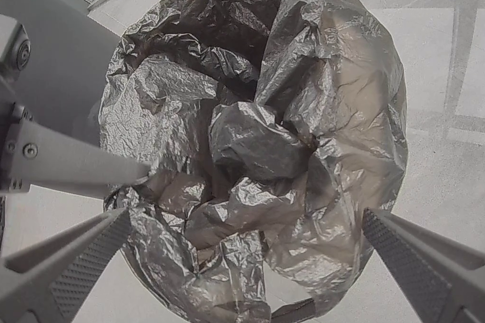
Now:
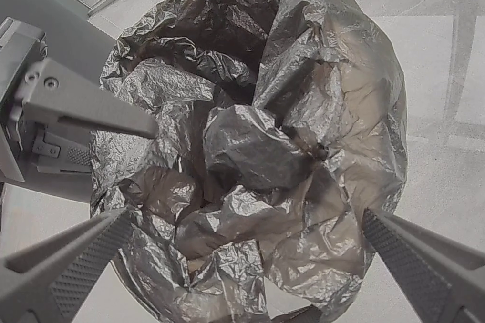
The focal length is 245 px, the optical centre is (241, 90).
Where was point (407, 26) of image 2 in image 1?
[408, 21]
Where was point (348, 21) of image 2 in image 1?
[346, 17]
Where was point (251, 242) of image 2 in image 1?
[254, 233]
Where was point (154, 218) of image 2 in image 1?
[165, 214]
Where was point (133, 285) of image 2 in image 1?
[143, 275]
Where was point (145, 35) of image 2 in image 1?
[149, 32]
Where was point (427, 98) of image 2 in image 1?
[427, 92]
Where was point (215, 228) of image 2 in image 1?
[224, 218]
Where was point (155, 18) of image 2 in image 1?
[159, 15]
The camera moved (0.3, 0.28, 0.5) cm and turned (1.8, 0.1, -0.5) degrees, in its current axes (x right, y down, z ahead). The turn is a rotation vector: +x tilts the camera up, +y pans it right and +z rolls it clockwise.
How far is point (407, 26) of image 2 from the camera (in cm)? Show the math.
In image 1: (408, 21)
Lens distortion: too large to triangulate
Depth by eye ~ 32.1 cm
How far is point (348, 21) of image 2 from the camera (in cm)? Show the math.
In image 1: (346, 17)
Lens distortion: too large to triangulate
Depth by eye ~ 10.0 cm
